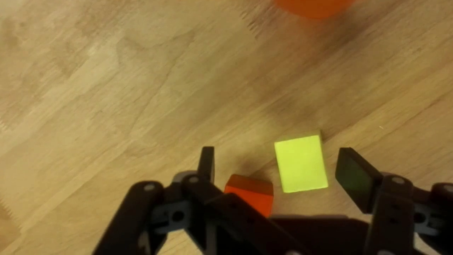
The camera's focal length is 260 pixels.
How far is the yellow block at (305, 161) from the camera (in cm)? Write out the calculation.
Actual span: about 2.9 cm
Edges: (277, 166), (323, 159)
Span in the image = sqrt((323 - 277)^2 + (166 - 159)^2) = 47 px
Depth = focal length * actual span / span in the image = 260 * 2.9 / 47 = 16.0 cm
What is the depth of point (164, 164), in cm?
21.0
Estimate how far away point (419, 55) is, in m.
0.173
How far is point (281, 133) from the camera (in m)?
0.193
